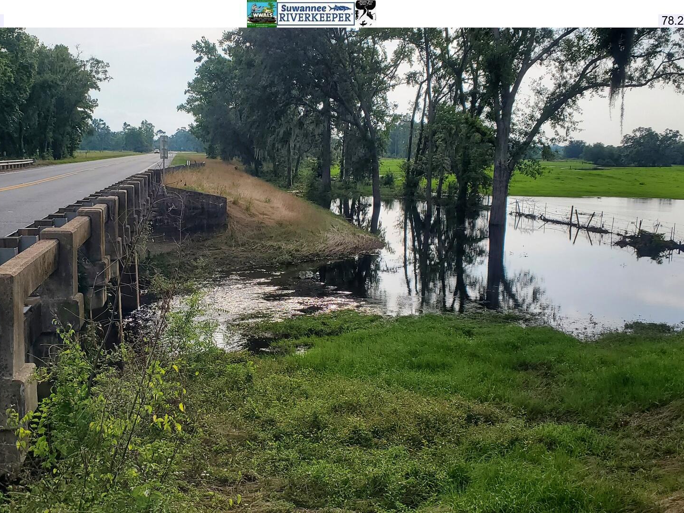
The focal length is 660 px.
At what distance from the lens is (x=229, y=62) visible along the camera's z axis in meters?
67.0

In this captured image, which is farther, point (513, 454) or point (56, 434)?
point (513, 454)

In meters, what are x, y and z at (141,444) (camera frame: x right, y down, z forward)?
(-2.08, 1.95, 6.73)

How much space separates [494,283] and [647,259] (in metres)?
11.3

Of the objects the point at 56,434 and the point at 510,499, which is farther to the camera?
the point at 510,499

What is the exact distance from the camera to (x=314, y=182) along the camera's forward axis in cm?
5670

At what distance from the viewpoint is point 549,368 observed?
12611 mm

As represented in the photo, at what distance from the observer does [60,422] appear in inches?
205

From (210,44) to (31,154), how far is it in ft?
77.9

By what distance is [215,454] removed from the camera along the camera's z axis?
857cm

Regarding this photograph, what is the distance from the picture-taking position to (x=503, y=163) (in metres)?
35.6

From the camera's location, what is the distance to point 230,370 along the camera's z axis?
1138 cm

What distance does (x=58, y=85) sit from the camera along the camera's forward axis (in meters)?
61.2

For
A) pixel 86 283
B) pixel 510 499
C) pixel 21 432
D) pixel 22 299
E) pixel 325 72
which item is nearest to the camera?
pixel 21 432

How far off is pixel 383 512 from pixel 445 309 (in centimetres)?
1226

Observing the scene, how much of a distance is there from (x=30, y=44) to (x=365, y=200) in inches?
1281

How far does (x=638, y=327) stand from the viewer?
670 inches

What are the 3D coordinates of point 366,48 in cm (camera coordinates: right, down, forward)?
(161, -1357, 4287)

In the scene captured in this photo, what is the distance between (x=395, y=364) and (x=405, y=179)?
155 feet

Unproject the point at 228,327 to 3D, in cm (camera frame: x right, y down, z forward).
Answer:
(-272, 170, 1565)

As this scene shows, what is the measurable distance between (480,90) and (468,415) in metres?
33.2

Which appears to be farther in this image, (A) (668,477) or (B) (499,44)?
(B) (499,44)

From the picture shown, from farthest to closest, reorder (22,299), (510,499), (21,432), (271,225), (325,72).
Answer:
(325,72) → (271,225) → (510,499) → (22,299) → (21,432)
